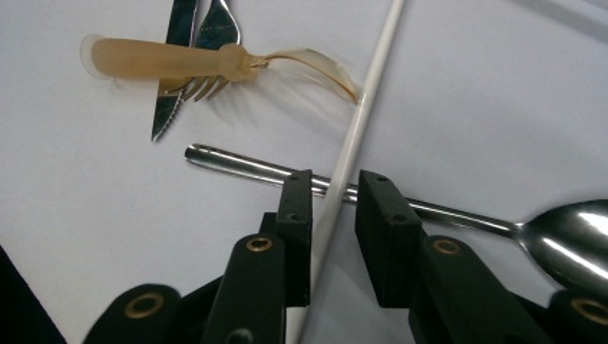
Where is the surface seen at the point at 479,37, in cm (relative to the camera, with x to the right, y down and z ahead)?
(7.7, -5.9, 13.6)

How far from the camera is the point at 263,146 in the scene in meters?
0.134

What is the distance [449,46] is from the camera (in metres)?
0.136

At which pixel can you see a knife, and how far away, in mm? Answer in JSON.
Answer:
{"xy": [167, 111], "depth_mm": 146}

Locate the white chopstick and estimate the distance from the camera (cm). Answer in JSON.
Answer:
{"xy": [352, 152], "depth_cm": 12.7}

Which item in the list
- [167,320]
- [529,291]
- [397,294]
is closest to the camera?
[167,320]

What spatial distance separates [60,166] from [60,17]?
97 mm

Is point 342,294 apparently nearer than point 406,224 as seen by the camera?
No

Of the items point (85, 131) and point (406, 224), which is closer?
point (406, 224)

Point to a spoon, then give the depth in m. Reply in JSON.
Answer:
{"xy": [461, 215], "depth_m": 0.111}

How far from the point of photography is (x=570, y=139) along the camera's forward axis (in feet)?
0.380

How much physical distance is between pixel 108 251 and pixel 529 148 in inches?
6.77

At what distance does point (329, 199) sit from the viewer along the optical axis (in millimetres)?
121

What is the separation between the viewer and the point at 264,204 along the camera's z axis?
0.125m

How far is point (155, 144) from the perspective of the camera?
5.57 inches

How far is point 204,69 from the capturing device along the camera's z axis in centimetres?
13.3

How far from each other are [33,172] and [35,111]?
0.035m

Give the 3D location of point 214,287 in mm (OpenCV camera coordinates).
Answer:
(-18, 24, 64)

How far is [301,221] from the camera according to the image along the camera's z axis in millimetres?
71
